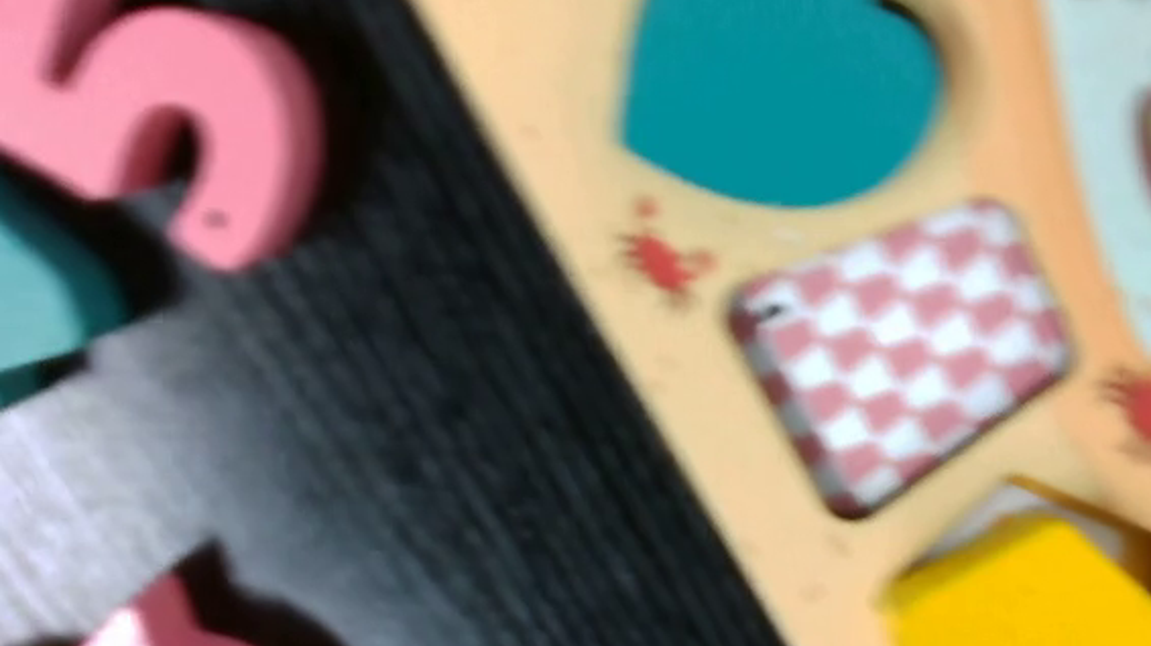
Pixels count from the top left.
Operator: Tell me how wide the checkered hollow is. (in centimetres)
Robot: About 3.5 cm.
